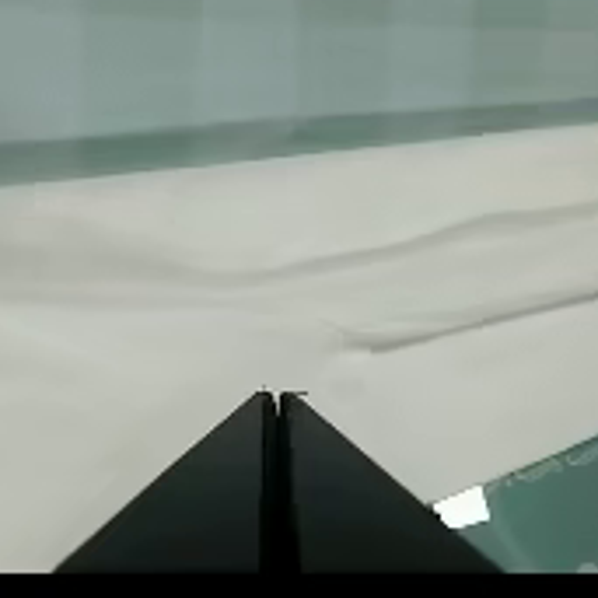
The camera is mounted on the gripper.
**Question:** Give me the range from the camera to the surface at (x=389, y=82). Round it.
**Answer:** 31 cm

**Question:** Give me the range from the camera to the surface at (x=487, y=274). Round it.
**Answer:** 36 cm

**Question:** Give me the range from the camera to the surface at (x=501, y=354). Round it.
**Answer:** 38 cm

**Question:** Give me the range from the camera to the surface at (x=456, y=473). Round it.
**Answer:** 39 cm

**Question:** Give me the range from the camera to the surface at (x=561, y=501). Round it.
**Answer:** 43 cm

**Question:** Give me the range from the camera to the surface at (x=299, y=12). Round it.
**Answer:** 29 cm

